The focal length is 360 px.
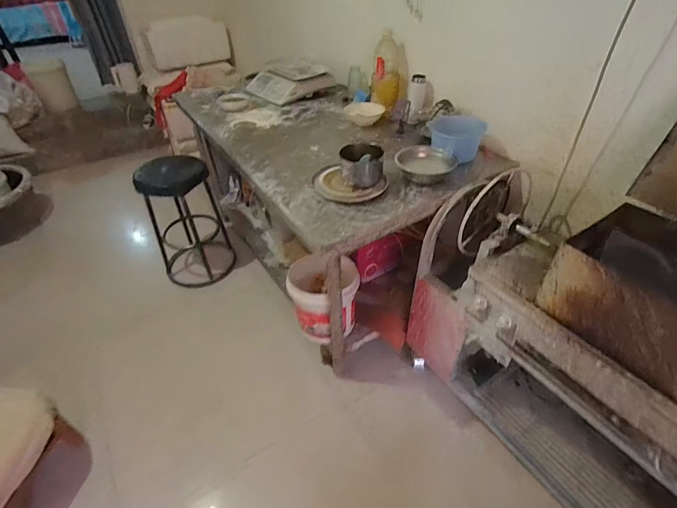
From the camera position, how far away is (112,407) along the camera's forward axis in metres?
1.55

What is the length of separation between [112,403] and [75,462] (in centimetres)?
34.5

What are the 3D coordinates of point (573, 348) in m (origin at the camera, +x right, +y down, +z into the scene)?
(0.560, 0.225, 0.869)

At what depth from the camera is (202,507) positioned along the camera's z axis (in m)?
1.19

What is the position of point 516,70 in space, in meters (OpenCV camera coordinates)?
(0.612, -0.631, 1.249)

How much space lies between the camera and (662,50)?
857mm

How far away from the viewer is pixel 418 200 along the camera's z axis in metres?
1.10

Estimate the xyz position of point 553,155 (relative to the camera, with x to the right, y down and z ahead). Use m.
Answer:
(0.702, -0.322, 1.190)

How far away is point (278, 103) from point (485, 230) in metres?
1.22

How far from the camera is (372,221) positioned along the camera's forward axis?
3.337 ft

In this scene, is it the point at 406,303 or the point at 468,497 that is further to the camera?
the point at 406,303

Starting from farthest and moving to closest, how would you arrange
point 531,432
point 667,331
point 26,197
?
1. point 26,197
2. point 531,432
3. point 667,331

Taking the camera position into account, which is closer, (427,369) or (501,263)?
(501,263)

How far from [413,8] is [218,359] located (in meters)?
1.77

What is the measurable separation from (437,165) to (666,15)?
1.989 feet

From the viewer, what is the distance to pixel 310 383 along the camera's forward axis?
1.57 meters

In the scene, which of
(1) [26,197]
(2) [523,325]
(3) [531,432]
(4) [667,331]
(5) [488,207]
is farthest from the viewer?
(1) [26,197]

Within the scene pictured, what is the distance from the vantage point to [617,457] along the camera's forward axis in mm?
1179

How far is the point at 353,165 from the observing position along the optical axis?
1.08m

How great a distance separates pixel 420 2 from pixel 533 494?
1768 mm

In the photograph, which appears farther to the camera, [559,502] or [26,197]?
[26,197]

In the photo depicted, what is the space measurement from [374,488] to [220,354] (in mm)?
967

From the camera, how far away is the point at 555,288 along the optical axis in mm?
890
